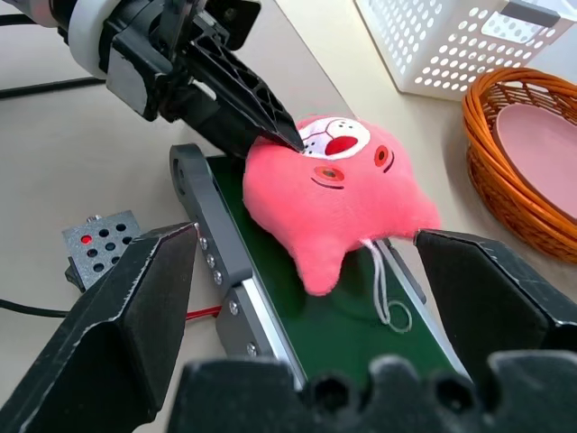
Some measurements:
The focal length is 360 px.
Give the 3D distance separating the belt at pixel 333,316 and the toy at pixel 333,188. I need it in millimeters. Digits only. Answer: 65
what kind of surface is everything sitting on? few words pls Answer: a plain, light-coloured tabletop
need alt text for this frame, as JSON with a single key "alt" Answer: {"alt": "A black robot gripper touching a pink plush toy on a small green conveyor belt, with a white plastic basket and a woven basket nearby"}
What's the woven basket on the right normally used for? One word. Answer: storage
